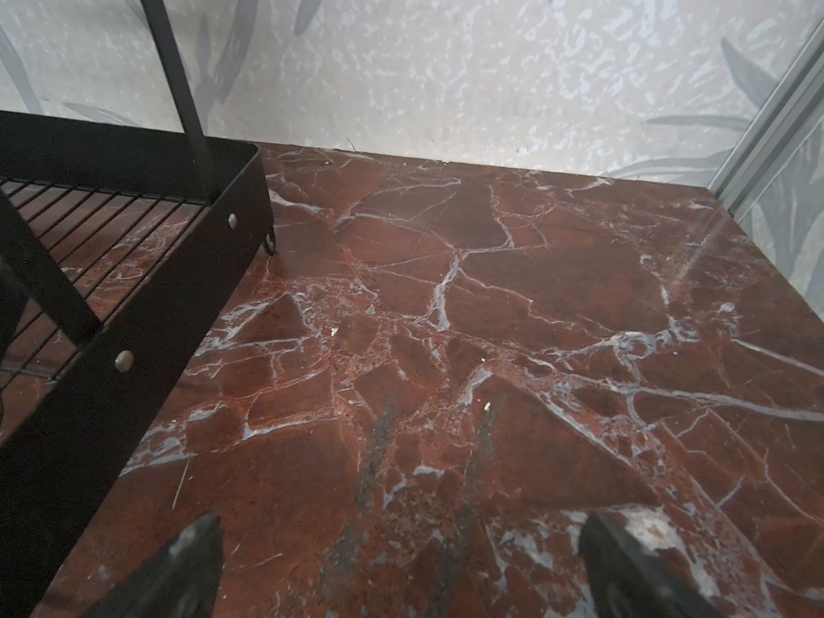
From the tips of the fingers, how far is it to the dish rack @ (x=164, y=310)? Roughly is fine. 14 centimeters
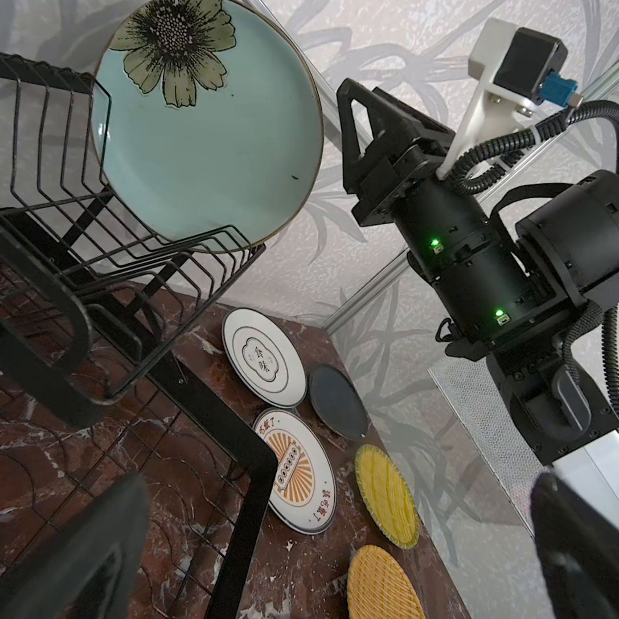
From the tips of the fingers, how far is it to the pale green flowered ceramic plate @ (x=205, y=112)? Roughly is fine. 33 centimeters
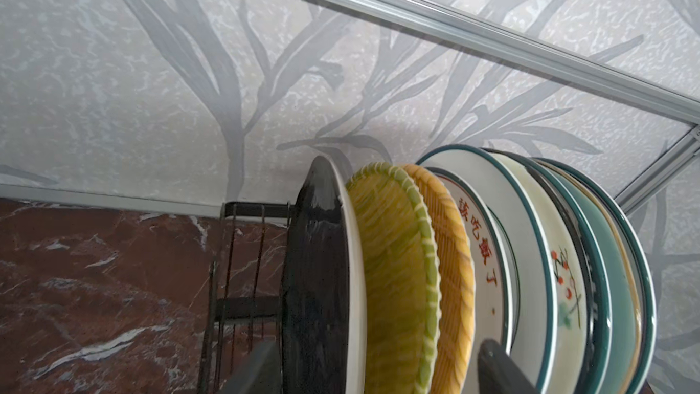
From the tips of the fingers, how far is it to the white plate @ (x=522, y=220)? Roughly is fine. 14 centimeters
